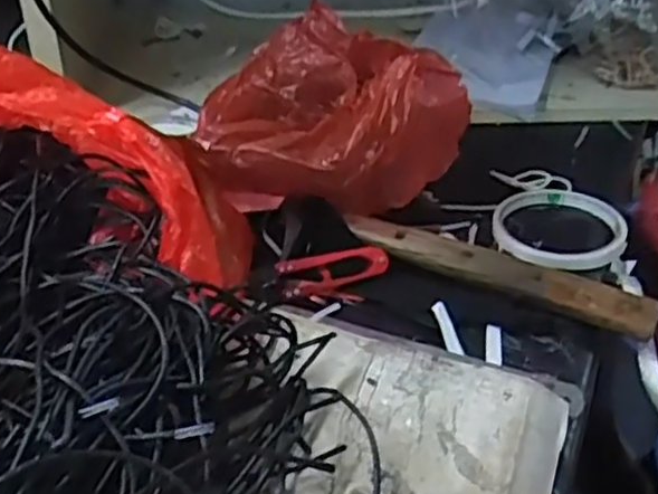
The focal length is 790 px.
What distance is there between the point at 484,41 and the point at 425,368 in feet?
1.262

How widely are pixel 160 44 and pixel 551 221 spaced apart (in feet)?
1.412

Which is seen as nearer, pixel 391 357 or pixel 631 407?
pixel 391 357

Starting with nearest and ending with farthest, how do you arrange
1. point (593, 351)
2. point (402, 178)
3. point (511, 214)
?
point (593, 351) → point (402, 178) → point (511, 214)

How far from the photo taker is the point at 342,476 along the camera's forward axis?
0.334 metres

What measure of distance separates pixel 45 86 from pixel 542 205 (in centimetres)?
34.0

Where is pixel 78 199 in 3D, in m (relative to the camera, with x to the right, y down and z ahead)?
(-0.132, -0.025, 0.416)

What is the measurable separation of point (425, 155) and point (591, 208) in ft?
0.467

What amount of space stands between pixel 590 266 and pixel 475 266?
0.082 m

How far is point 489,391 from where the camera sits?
0.376 meters

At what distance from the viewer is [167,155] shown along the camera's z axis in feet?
1.315

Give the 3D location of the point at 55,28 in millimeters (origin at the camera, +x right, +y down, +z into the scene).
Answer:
(-199, -159, 579)

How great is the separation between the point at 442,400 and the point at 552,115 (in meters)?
0.370

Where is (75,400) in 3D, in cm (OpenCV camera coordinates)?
(-9.3, 5.7, 28.9)

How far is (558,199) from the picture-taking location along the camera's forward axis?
1.847 ft

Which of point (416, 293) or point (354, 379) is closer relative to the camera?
point (354, 379)

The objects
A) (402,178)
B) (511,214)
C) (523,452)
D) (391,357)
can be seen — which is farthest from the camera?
(511,214)

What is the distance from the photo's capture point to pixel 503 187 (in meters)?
0.580

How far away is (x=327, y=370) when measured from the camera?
0.388 meters

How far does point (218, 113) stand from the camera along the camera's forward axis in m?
0.598

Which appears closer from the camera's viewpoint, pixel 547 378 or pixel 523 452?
pixel 523 452

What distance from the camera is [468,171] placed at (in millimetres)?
580

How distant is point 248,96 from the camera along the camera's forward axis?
60.2cm
